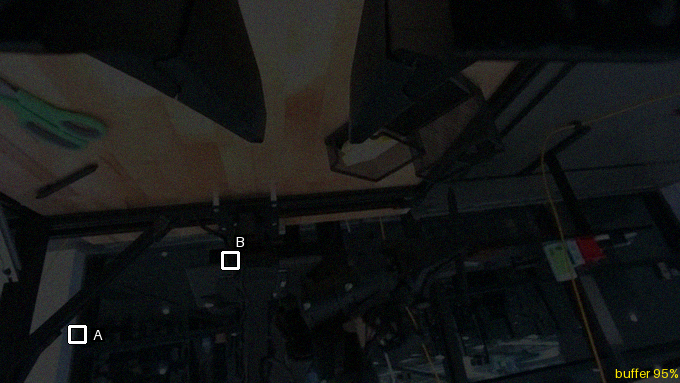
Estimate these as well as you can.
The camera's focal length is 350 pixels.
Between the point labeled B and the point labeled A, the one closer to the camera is the point labeled B.
